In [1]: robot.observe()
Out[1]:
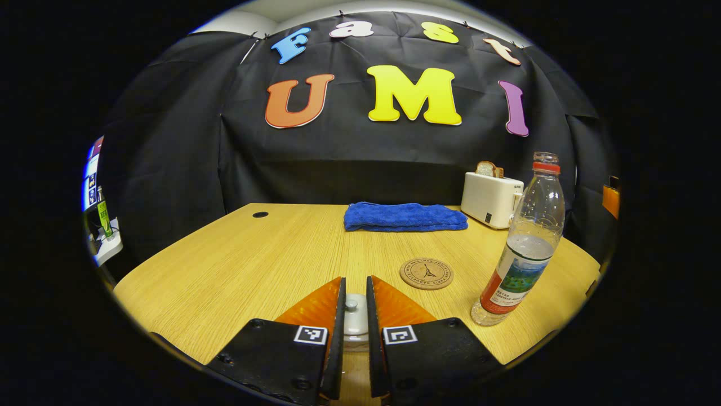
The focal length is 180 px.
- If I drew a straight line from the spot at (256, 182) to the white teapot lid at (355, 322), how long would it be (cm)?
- The direct distance between the spot at (256, 182) and the white teapot lid at (355, 322) works out to 74.1 centimeters.
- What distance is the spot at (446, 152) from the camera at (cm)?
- From the viewpoint of this photo, the spot at (446, 152) is 54.4 centimeters away.
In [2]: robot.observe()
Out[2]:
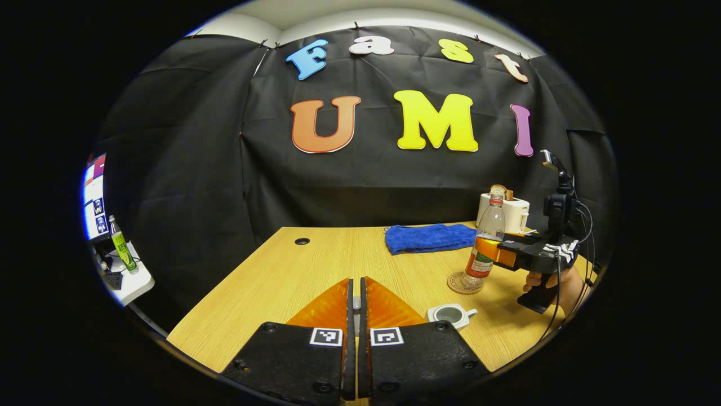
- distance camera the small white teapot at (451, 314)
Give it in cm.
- The depth at the small white teapot at (451, 314) is 18.9 centimeters.
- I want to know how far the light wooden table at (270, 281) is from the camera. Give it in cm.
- In this image, the depth of the light wooden table at (270, 281) is roughly 33.6 centimeters.
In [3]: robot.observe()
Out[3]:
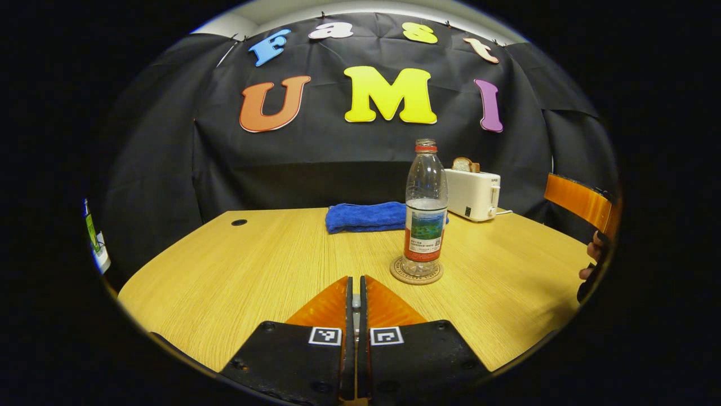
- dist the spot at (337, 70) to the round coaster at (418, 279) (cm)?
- The spot at (337, 70) and the round coaster at (418, 279) are 79.1 centimeters apart.
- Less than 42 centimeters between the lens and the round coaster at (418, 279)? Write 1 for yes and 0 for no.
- 1
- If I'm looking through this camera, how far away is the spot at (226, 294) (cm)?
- The spot at (226, 294) lies at roughly 17.4 centimeters from the camera.
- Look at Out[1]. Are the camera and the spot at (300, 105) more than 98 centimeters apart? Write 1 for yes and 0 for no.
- 0
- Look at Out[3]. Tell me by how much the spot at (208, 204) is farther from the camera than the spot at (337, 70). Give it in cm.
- With the spot at (337, 70) set to zero depth, the spot at (208, 204) sits at 8.1 centimeters.
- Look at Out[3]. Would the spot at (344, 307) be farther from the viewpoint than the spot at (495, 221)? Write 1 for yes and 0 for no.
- 0
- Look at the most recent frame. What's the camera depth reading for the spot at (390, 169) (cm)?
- The picture puts the spot at (390, 169) at a depth of 59.5 centimeters.
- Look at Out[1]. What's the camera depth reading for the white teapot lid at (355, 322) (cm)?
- The white teapot lid at (355, 322) is at a depth of 8.9 centimeters.
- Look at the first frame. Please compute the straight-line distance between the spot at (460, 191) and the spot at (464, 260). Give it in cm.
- As the crow flies, the spot at (460, 191) to the spot at (464, 260) is 39.1 centimeters.
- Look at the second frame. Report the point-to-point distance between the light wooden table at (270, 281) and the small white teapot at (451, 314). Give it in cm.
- distance from the light wooden table at (270, 281) to the small white teapot at (451, 314) is roughly 36.2 centimeters
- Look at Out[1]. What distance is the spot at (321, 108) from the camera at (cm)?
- The spot at (321, 108) sits 56.6 centimeters from the camera.
